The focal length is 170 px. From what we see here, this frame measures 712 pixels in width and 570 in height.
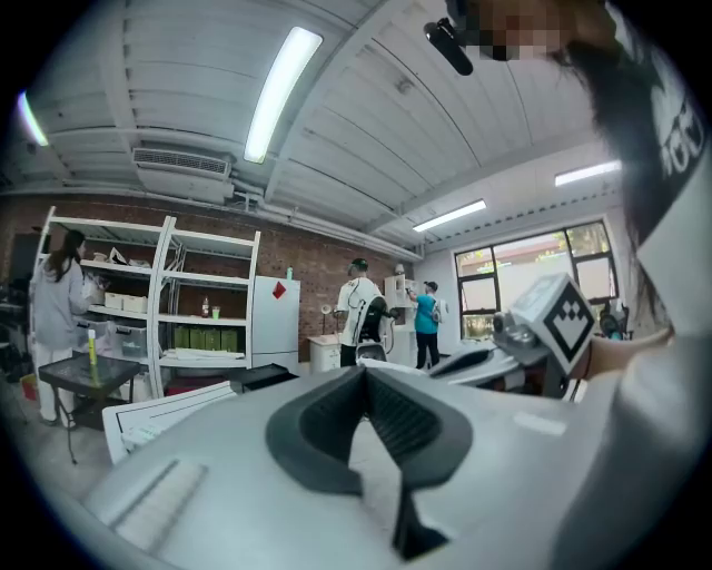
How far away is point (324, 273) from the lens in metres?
2.952

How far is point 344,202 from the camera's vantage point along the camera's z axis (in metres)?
2.651

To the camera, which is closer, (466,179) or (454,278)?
(466,179)

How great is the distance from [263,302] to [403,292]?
8.746 ft

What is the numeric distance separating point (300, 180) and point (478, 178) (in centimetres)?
243.5

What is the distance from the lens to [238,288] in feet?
6.699

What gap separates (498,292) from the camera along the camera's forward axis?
319.1cm

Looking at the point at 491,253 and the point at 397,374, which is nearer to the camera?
the point at 397,374

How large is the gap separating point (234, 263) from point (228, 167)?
4.194 feet

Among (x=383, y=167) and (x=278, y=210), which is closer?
(x=383, y=167)

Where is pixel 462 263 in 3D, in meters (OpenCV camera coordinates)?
(2.668, -0.529, 3.914)

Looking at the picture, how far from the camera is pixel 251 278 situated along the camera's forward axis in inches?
64.39

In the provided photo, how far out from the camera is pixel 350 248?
11.159 feet

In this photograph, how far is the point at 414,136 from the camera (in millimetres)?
1437

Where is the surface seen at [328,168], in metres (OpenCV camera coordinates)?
(-0.392, -1.507, 1.924)

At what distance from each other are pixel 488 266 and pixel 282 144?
459.3 centimetres

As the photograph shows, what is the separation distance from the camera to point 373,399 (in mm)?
93

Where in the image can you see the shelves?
(167, 323)
